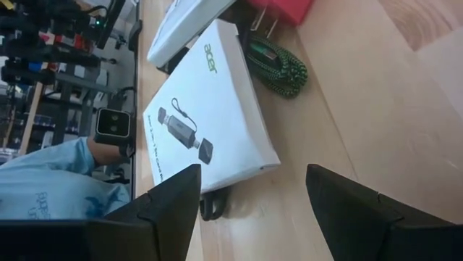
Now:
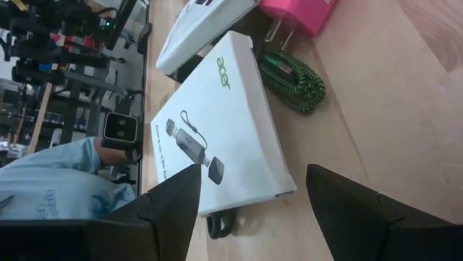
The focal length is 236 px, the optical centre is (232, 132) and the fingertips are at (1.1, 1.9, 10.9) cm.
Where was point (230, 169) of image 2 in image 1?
[218, 148]
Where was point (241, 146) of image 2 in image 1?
[229, 128]
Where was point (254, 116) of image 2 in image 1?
[239, 97]
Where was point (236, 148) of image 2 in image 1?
[225, 130]
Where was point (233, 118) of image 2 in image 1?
[220, 100]
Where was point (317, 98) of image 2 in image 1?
[299, 82]
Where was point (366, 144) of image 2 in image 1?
[345, 121]
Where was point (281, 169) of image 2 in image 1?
[265, 144]
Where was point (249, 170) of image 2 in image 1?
[237, 148]
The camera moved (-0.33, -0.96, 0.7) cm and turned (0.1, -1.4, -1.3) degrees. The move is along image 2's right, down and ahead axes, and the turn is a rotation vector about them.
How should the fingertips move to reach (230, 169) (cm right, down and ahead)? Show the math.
In image 1: (218, 148)
Lens distortion: small
Corrected for the turn = (218, 148) rotated by (-0.1, 1.4, 1.3) degrees = (223, 148)
Parallax in y = 148 - 169 = -21 px
Pixels from centre = 148 - 132 = 16 px
Depth = (focal length * move down - pixels from centre * move ahead) / parallax = (236 * (-0.96) - 16 * 0.7) / (-21) = (-226.56 - 11.2) / (-21) = -237.76 / (-21) = 11.3 cm
Right of the camera = (x - centre x) * depth / focal length = (230 - 232) * 11.3 / 236 = -0.1 cm
Down from the camera = (y - centre y) * depth / focal length = (169 - 132) * 11.3 / 236 = 1.8 cm
Offset = (right, down, depth) - fingertips = (-0.1, 1.8, 11.3) - (1.1, 1.9, 10.9) = (-1.2, -0.1, 0.4) cm
If I closed now, would that point be between the fingertips? yes
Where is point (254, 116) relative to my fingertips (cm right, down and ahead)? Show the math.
In image 1: (239, 97)
Lens distortion: small
Corrected for the turn = (239, 97) rotated by (-0.1, 1.4, 1.3) degrees = (246, 98)
Parallax in y = 98 - 116 = -18 px
Pixels from centre = 98 - 132 = -34 px
Depth = (focal length * move down - pixels from centre * move ahead) / parallax = (236 * (-0.96) - (-34) * 0.7) / (-18) = (-226.56 - (-23.8)) / (-18) = -202.76 / (-18) = 11.3 cm
Right of the camera = (x - centre x) * depth / focal length = (254 - 232) * 11.3 / 236 = 1.1 cm
Down from the camera = (y - centre y) * depth / focal length = (116 - 132) * 11.3 / 236 = -0.8 cm
Offset = (right, down, depth) - fingertips = (1.1, -0.8, 11.3) - (1.1, 1.9, 10.9) = (0.0, -2.7, 0.4) cm
If I closed now, would that point be between the fingertips? no
